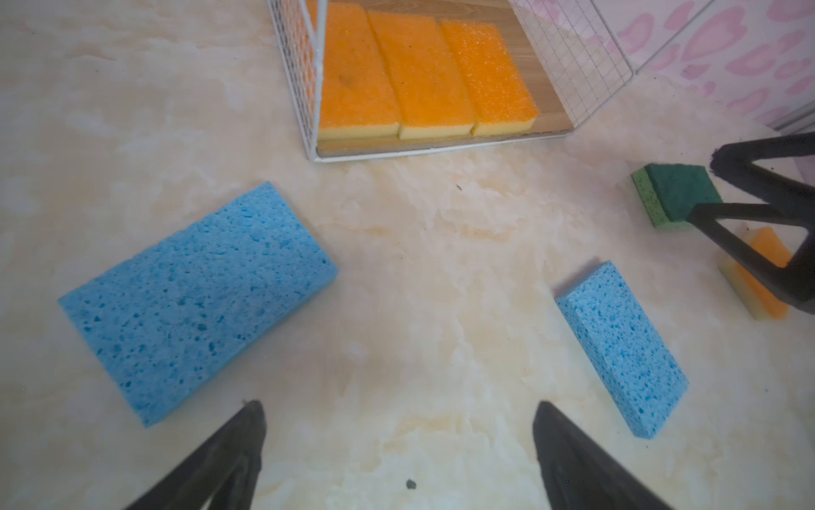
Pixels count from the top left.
**Question:** Looking at this wrist camera image, in which direction, left or right, would the orange sponge seen at x=420, y=64 have to be shifted to sit in line with the gripper?
**Answer:** left

**Question:** To widen the gap from the orange sponge seen at x=420, y=64, which vertical direction should the gripper move in the picture?
**Answer:** down

**Question:** The green sponge seen at x=672, y=186 stays put; if you carried the orange sponge seen at x=420, y=64 there, would you move it right or left across the image?
**Answer:** right

**Question:** From the camera's view, does the gripper sit left or right of the blue sponge seen at x=171, y=314?
**Answer:** right

